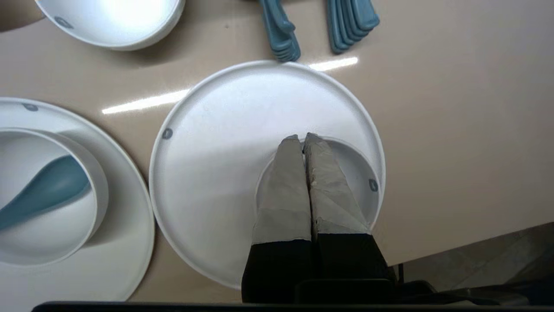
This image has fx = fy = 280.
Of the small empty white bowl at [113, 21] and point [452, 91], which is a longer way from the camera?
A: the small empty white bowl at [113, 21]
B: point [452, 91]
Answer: B
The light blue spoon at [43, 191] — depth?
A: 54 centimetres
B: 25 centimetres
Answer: B
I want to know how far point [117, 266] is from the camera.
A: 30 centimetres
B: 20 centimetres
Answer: A
